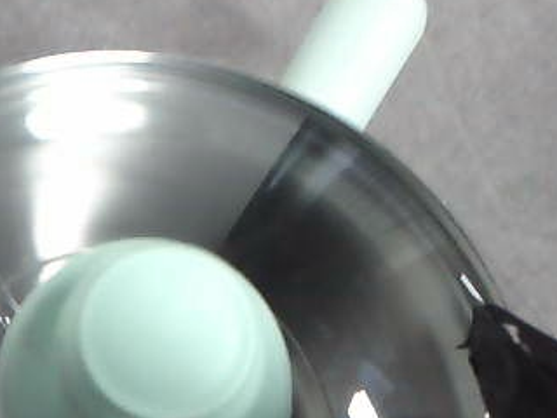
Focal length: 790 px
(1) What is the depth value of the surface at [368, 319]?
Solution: approximately 18.7 centimetres
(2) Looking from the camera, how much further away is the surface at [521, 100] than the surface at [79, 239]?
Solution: approximately 21.1 centimetres
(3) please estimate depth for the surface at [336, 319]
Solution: approximately 19.0 centimetres
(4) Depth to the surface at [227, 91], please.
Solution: approximately 18.4 centimetres
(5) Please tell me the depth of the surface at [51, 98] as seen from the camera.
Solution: approximately 17.3 centimetres
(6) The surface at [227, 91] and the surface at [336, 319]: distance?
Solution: approximately 5.9 centimetres
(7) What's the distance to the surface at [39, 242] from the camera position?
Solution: approximately 18.1 centimetres
